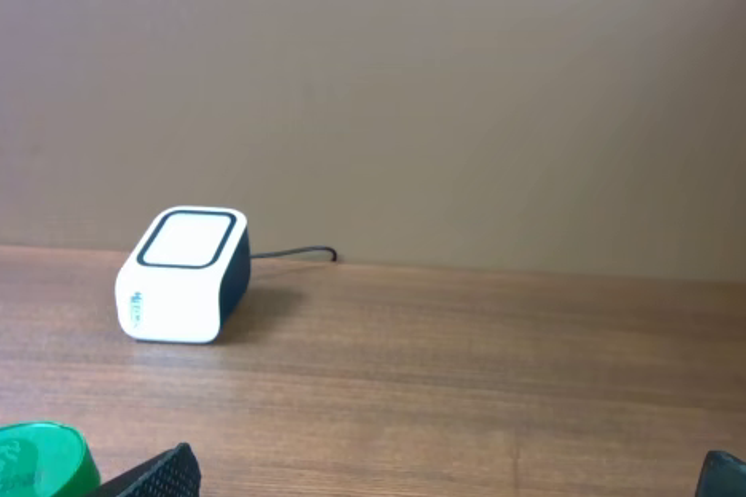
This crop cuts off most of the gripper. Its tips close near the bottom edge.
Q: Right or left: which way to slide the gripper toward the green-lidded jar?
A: left
